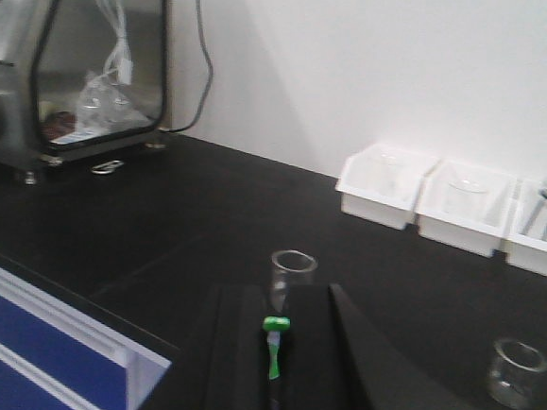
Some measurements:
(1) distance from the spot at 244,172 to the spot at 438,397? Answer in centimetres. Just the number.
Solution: 109.7
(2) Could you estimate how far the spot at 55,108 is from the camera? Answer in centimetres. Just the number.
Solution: 94.5
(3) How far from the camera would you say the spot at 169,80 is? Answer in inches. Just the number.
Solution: 48.2
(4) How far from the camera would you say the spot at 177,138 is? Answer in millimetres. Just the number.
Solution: 1371
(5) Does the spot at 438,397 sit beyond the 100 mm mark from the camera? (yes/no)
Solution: no
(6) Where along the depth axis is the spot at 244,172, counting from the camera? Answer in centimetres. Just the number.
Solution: 116.3
